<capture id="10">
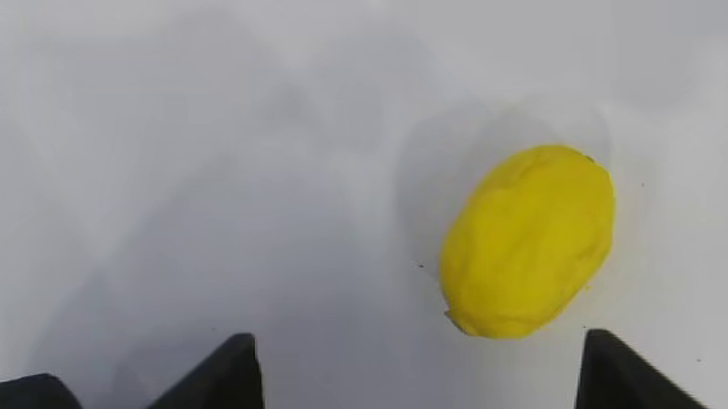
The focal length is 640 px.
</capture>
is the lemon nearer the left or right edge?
Right.

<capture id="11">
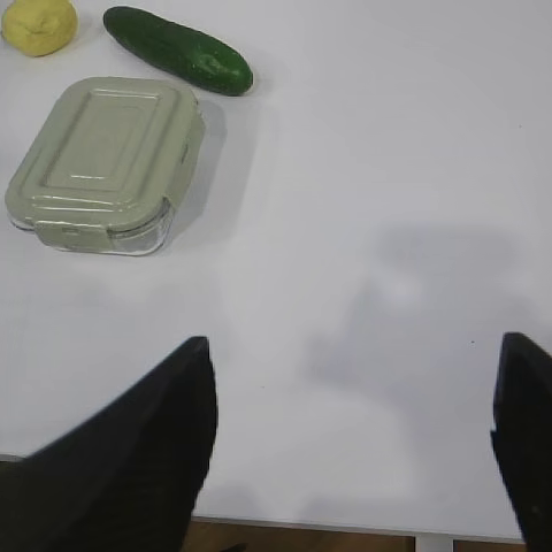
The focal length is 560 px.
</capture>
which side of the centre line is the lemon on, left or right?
Left.

